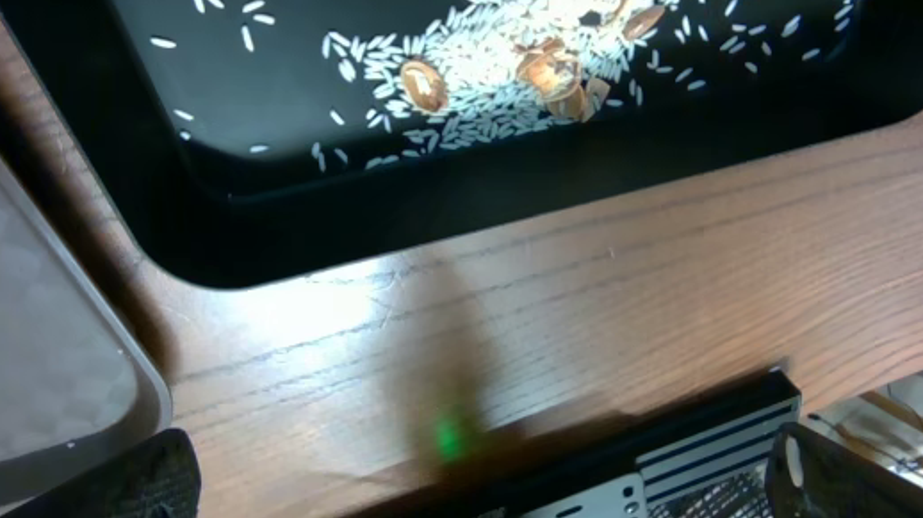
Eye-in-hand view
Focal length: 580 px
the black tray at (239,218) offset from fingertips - 8.0 centimetres left, 0.3 centimetres up and 11.6 centimetres forward
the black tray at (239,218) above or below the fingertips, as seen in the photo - above
